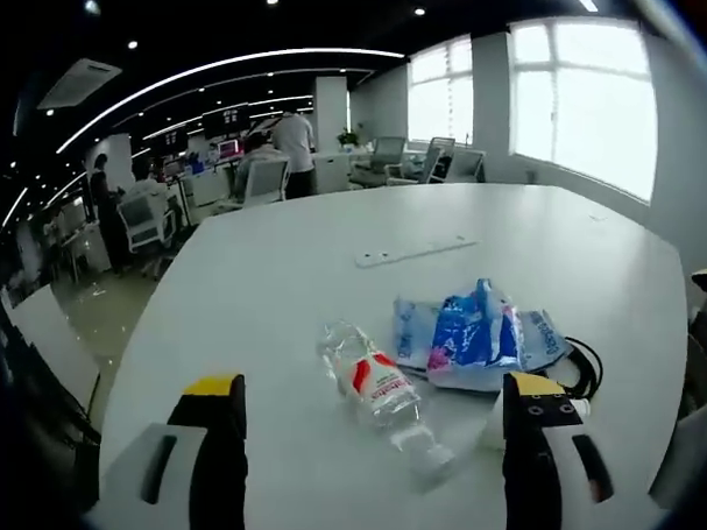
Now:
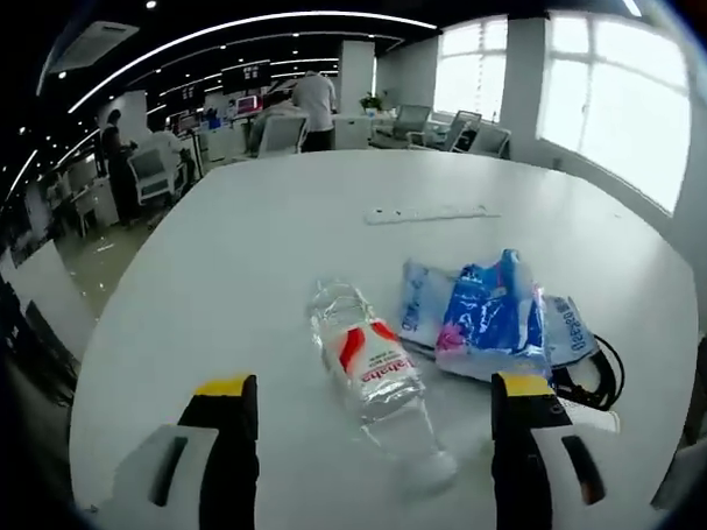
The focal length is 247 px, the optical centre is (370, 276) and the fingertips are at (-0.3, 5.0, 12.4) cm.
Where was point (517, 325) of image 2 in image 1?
[490, 342]
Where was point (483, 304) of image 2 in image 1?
[464, 328]
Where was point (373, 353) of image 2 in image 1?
[378, 377]
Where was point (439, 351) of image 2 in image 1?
[430, 371]
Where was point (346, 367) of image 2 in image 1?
[359, 389]
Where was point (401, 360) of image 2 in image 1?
[400, 380]
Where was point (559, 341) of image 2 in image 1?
[534, 350]
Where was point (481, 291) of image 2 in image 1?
[461, 318]
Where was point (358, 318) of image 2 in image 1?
[362, 352]
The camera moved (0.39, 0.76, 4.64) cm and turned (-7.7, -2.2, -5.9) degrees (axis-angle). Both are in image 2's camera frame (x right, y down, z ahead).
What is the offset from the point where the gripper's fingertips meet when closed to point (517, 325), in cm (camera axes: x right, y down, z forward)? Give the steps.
Match in image 1: (490, 342)
Lens distortion: too large to triangulate
Estimated depth ≈ 15.2 cm
Right of the camera ≈ 10.6 cm
Down from the camera ≈ 3.6 cm
Offset = (right, down, depth) - fingertips = (10.6, 3.6, 15.2) - (-0.3, 5.0, 12.4) = (10.9, -1.4, 2.8) cm
Would the fingertips close on that exact spot? no
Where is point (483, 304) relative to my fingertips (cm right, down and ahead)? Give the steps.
Match in image 1: (464, 328)
Lens distortion: too large to triangulate
Estimated depth ≈ 19.6 cm
Right of the camera ≈ 9.8 cm
Down from the camera ≈ 2.5 cm
Offset = (right, down, depth) - fingertips = (9.8, 2.5, 19.6) - (-0.3, 5.0, 12.4) = (10.1, -2.5, 7.2) cm
Would the fingertips close on that exact spot? no
